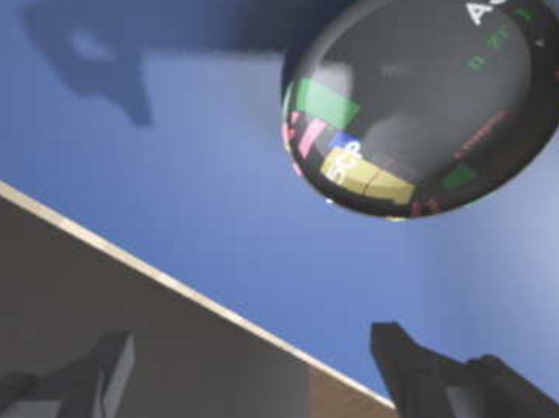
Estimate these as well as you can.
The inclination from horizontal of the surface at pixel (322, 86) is 0°.
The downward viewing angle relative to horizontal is 48°.
